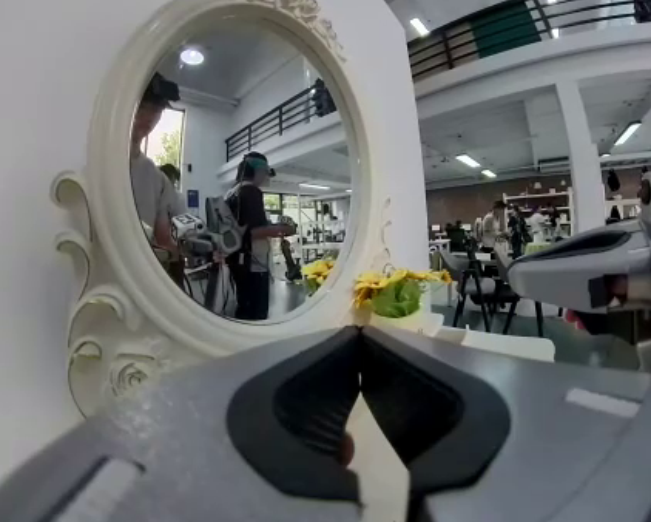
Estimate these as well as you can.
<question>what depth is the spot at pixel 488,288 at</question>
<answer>1.91 m</answer>
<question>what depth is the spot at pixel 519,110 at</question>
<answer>2.05 m</answer>
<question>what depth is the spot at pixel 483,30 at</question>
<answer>1.56 m</answer>
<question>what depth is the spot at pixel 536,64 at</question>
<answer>1.23 m</answer>
